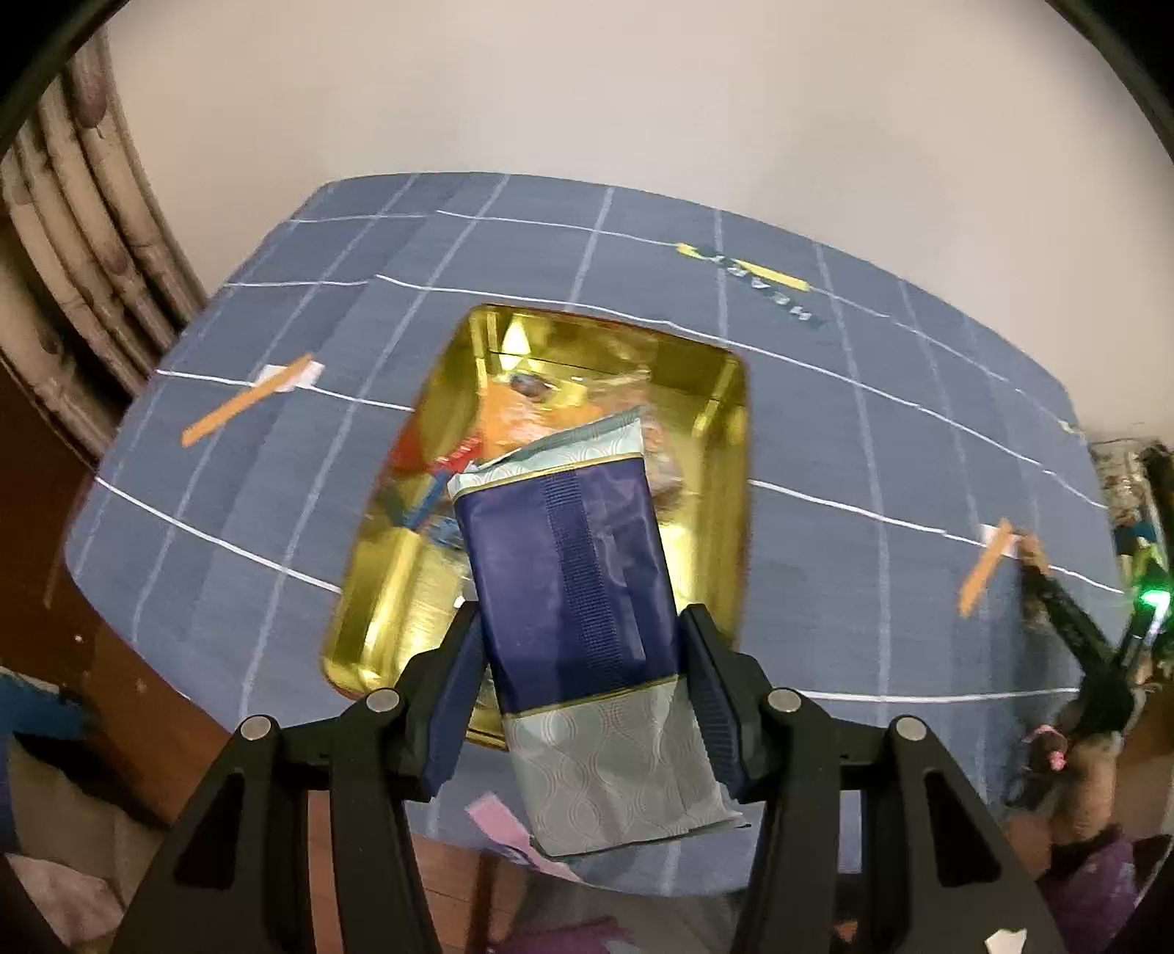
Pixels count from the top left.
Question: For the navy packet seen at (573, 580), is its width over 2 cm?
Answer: Yep

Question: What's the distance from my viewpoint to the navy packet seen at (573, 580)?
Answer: Around 10.4 cm

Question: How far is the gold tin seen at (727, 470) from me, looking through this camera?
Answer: Around 25.1 cm

